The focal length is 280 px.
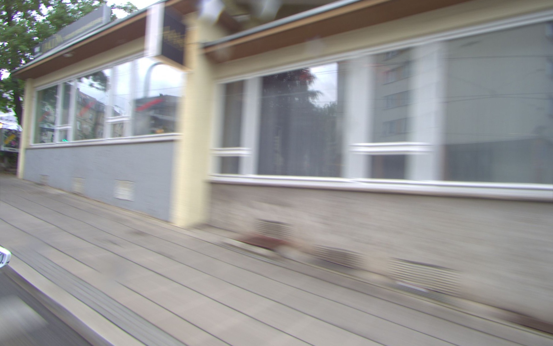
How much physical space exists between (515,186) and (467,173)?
1.90 feet

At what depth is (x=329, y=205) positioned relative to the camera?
5041 millimetres

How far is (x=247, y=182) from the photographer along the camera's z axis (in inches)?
244

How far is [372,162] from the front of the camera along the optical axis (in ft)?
16.8

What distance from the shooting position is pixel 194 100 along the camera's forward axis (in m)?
6.30

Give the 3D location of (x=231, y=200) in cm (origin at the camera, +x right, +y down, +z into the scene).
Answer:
(-103, 42, 625)

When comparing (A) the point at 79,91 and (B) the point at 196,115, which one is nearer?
(B) the point at 196,115

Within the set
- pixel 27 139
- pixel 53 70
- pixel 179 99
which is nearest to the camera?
pixel 179 99

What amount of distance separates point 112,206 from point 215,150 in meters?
3.50

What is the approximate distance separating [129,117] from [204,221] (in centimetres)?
369

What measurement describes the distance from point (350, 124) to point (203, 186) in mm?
3544

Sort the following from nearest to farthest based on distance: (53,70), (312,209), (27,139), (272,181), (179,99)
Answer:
1. (312,209)
2. (272,181)
3. (179,99)
4. (53,70)
5. (27,139)

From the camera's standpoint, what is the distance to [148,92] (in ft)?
26.4

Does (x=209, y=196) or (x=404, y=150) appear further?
(x=209, y=196)

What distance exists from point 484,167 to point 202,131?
540cm

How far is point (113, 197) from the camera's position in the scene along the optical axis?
7.80m

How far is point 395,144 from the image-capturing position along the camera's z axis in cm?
494

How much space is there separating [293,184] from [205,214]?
239cm

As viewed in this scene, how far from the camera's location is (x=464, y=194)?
4102 mm

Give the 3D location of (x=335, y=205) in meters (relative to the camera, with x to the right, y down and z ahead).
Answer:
(1.01, 0.42, 4.99)

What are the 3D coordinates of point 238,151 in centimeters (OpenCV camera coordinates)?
(-93, -68, 684)

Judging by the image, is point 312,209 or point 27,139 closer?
point 312,209

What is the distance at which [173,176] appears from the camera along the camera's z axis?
6.50m
